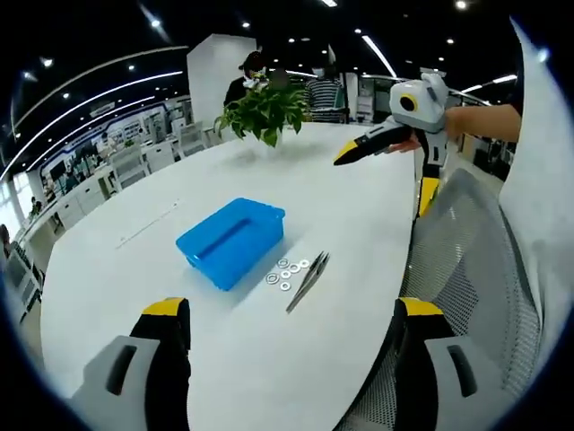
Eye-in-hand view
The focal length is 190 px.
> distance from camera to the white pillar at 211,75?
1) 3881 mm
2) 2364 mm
2)
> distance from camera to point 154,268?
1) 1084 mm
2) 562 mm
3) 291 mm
3)
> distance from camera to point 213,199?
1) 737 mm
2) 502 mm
2)
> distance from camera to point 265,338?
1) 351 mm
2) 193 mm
2)
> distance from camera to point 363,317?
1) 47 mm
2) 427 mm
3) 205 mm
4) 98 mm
3)
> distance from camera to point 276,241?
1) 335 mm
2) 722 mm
1)
